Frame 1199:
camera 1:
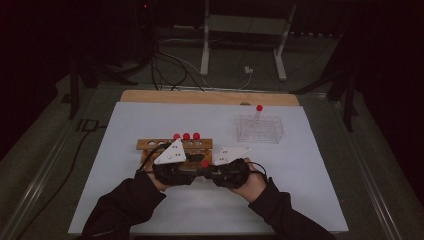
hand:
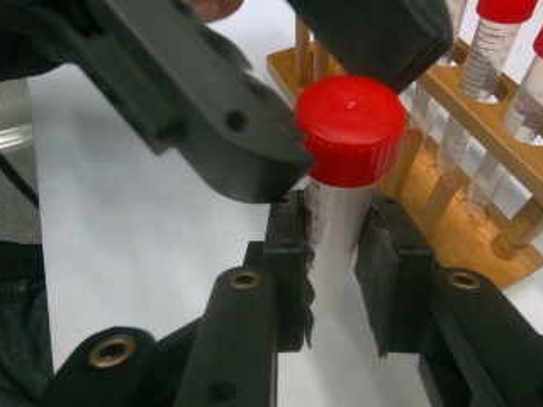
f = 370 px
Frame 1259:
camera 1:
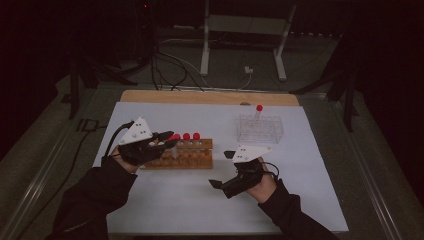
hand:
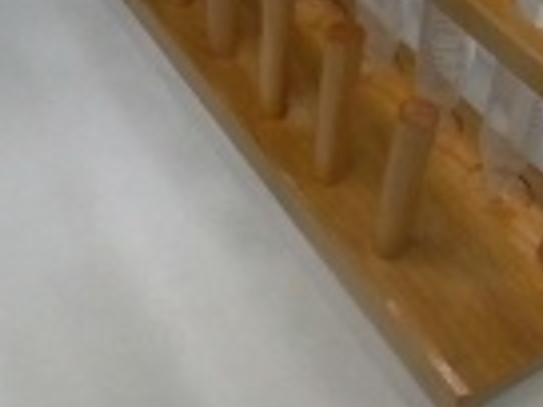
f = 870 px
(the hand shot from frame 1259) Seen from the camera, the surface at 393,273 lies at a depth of 24 cm.
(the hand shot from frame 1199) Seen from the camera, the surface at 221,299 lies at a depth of 7 cm.
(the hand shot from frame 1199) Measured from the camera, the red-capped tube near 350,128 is 5 cm away.
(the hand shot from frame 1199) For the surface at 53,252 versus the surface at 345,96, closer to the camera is the surface at 345,96.
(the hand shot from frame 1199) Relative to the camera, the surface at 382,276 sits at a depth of 8 cm.
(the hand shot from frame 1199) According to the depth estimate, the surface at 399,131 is 5 cm from the camera.
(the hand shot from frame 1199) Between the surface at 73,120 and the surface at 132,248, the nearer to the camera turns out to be the surface at 132,248.
